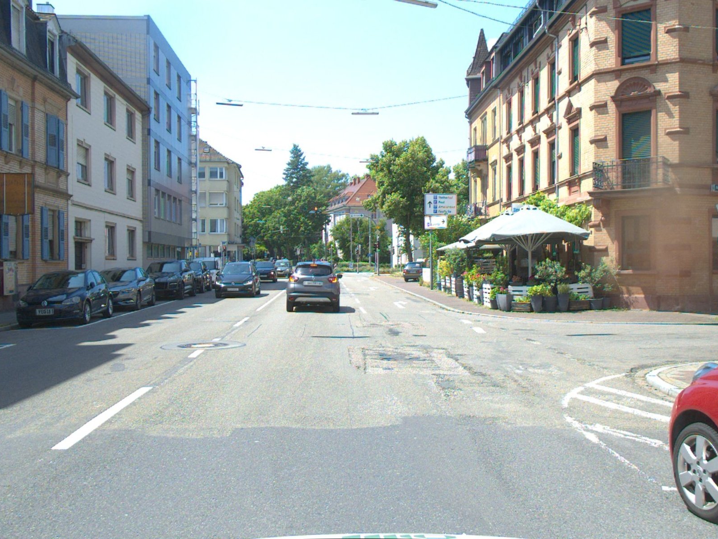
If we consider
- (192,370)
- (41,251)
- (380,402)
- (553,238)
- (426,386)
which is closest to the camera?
(380,402)

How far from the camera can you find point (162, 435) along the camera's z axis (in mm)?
6574

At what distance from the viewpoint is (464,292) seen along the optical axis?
32.8m

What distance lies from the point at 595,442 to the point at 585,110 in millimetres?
22523

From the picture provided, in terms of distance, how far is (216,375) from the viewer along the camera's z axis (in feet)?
33.1

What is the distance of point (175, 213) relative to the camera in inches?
1931

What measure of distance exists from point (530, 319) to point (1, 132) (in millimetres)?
17586

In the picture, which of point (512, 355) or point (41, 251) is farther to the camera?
point (41, 251)

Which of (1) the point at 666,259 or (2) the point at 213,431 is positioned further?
(1) the point at 666,259

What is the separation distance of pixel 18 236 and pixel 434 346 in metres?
17.1

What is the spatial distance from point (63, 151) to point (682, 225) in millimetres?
22984

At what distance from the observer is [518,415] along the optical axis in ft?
24.8

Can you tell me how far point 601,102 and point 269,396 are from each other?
21.1 m

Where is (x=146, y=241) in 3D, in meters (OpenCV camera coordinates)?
(-12.16, -1.52, 41.41)

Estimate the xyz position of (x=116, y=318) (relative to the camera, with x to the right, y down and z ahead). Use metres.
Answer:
(-7.16, 1.38, 21.44)

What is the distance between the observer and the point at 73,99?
29.3 m

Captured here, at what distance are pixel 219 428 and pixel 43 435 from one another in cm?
155

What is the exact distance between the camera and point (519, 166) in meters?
37.2

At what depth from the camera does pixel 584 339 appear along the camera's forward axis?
15.8 meters

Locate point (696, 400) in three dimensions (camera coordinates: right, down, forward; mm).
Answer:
(2191, 813, 4708)

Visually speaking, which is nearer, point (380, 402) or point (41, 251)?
point (380, 402)

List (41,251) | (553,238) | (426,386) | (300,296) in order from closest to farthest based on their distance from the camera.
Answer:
1. (426,386)
2. (300,296)
3. (41,251)
4. (553,238)

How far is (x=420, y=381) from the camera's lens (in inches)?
380
